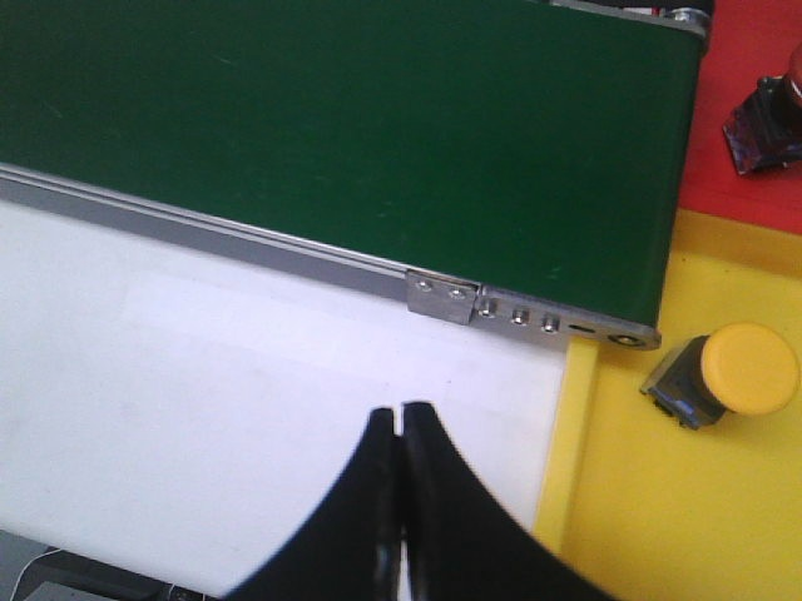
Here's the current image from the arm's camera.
When pixel columns are numbered from the right, which object has the smaller column index, the yellow button at column 749, row 366 or the metal bracket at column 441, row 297?
a. the metal bracket
b. the yellow button

b

Seen from the camera, does reaching the metal bracket from its right put the hand between the yellow button at column 749, row 366 and the metal bracket?
a. no
b. yes

b

